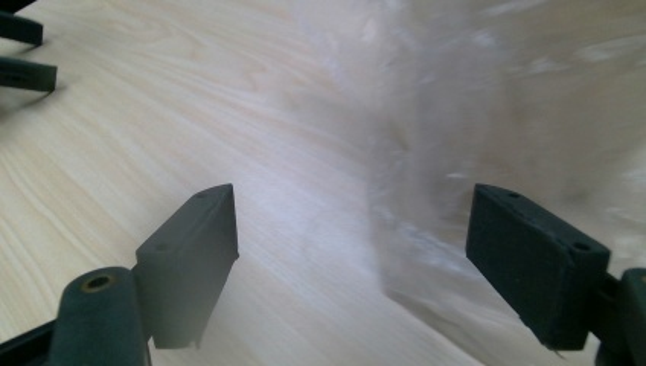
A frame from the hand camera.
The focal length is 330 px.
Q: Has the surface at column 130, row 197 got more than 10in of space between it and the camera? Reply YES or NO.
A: NO
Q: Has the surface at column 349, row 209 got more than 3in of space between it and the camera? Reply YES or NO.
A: YES
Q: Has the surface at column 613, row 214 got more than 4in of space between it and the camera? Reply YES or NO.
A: YES
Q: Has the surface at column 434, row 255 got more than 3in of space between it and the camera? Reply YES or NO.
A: YES
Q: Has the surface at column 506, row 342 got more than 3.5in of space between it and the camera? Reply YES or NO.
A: YES
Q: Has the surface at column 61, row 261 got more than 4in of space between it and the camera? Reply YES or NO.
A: YES
